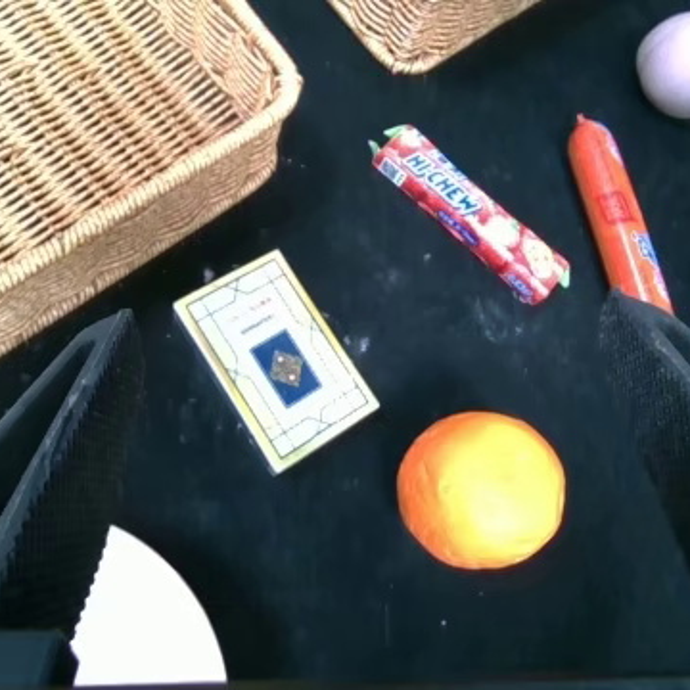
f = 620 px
Operator: How wide do my fingers need to spread to hold the orange? In mm, please. Tell me briefly.
Robot: The orange is approximately 72 mm in width.
Operator: what is distance between the card box at (276, 359) and the orange at (483, 491)
In mm, please. Tell me briefly.
Robot: Straight-line distance, the card box to the orange: 112 mm.
Operator: In this image, which is closer: the card box or the orange? Use a full sentence.
Robot: From the camera's viewpoint, the closer of the card box and the orange is the orange.
